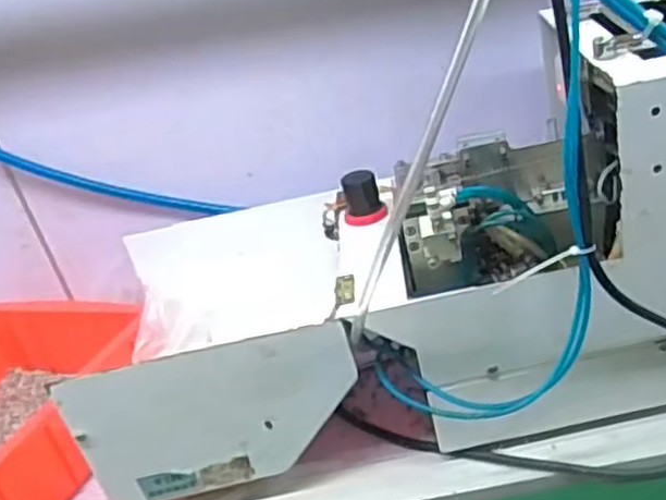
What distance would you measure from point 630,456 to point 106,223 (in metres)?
0.541

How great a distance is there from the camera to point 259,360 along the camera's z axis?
0.554 meters

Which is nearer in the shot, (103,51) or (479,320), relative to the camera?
(479,320)

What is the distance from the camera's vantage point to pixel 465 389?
56.9cm

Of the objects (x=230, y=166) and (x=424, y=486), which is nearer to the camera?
(x=424, y=486)

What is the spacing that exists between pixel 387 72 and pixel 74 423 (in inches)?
15.14

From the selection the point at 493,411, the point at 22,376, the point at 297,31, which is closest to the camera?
the point at 493,411

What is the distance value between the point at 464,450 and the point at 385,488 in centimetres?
6.6

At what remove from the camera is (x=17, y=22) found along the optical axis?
735 millimetres

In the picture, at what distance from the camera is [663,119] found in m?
0.467

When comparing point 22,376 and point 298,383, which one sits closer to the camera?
point 298,383

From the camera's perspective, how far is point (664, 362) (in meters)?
0.561

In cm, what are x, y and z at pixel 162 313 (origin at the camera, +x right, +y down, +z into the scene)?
(-14.8, 5.7, 74.5)

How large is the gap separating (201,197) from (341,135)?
6.07 inches

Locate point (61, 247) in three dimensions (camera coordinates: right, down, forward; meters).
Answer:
(-0.259, -0.001, 0.834)

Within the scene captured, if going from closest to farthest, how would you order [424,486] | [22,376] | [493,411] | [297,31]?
1. [493,411]
2. [424,486]
3. [297,31]
4. [22,376]

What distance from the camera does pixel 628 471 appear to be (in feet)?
1.794

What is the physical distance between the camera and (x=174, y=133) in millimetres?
784

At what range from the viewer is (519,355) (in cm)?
54.6

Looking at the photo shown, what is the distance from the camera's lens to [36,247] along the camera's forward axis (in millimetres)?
838

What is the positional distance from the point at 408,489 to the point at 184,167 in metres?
0.385

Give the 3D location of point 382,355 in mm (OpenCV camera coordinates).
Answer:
(37, 77, 574)

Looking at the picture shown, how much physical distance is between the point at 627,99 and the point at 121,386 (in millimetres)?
385
